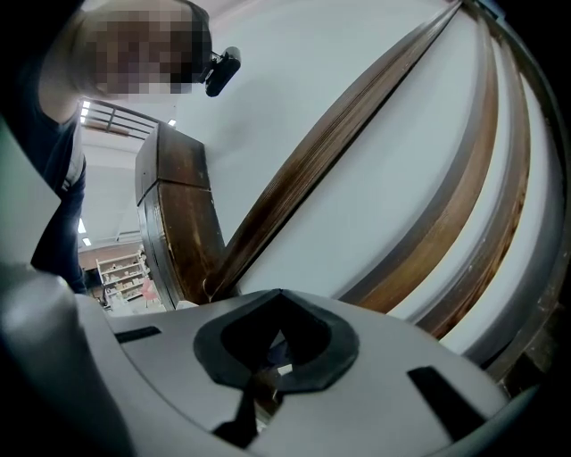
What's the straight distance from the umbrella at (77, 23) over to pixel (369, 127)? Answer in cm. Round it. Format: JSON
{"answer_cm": null}

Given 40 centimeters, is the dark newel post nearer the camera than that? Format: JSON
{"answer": true}

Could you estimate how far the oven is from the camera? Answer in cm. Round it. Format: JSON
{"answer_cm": null}

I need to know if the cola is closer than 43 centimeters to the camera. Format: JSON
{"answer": null}

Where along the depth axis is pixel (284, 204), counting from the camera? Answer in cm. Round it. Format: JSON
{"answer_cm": 17}

